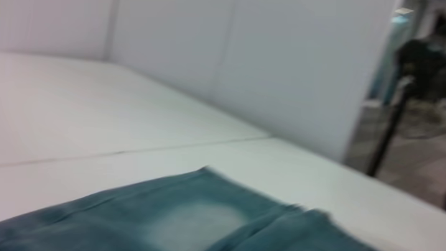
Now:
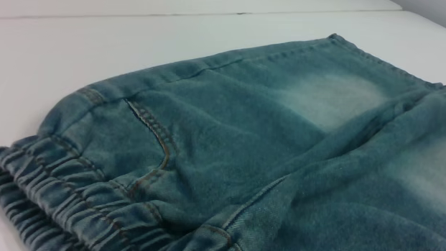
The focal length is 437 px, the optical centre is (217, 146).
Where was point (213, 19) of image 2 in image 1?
[91, 161]
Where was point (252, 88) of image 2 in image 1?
[118, 226]
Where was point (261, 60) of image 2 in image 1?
[131, 197]
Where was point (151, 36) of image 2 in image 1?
[22, 183]
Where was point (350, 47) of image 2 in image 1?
[219, 178]
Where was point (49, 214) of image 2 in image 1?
out of view
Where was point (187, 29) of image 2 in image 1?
[62, 173]
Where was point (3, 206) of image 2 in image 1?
out of view
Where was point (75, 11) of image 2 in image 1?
out of view
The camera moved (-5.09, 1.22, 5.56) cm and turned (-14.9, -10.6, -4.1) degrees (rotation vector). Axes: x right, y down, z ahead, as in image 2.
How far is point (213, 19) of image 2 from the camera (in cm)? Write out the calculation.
Same point in image 1: (91, 161)
Lens distortion: small
Corrected for the turn = (91, 161) rotated by (14.9, 10.6, 4.1) degrees = (177, 41)
Parallax in x = 177 - 213 = -36 px
Pixels from centre = 177 - 217 = -40 px
Depth = (focal length × move right - pixels from centre × move ahead) / parallax = (437 × (-5.09) - (-40) × 5.56) / (-36) = (-2224.33 - (-222.4)) / (-36) = -2001.93 / (-36) = 55.6 cm
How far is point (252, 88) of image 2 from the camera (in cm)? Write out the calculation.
Same point in image 1: (118, 226)
Lens distortion: small
Corrected for the turn = (118, 226) rotated by (14.9, 10.6, 4.1) degrees = (200, 106)
Parallax in x = 200 - 252 = -52 px
Pixels from centre = 200 - 217 = -17 px
Depth = (focal length × move right - pixels from centre × move ahead) / parallax = (437 × (-5.09) - (-17) × 5.56) / (-52) = (-2224.33 - (-94.52)) / (-52) = -2129.81 / (-52) = 41.0 cm
